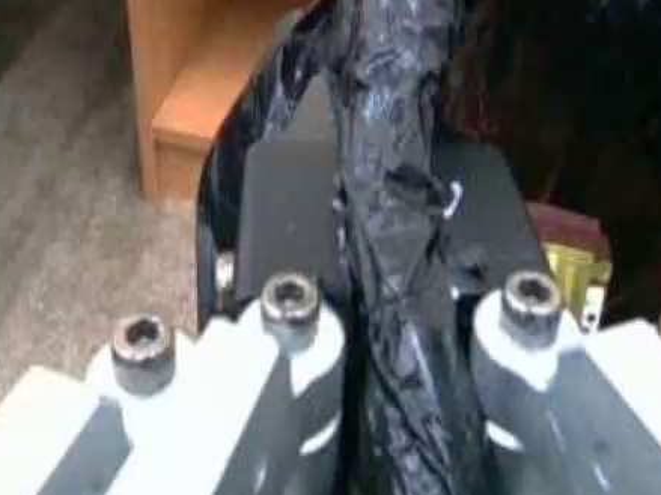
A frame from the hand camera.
Prompt: Work out how far point (23, 307) is from the camera's viewpoint. I need it in centimeters.
Response: 61.2 centimeters or so.

Prompt: What distance is point (9, 489) from the camera at, in centimeters?
Response: Roughly 7.3 centimeters from the viewpoint.

Prompt: Find the depth of point (523, 416). I need it in centimeters.
Response: 9.4 centimeters or so.

Prompt: I'd like to know the distance between point (389, 158) and point (523, 416). I need it in centimeters.
Response: That's roughly 3.1 centimeters.

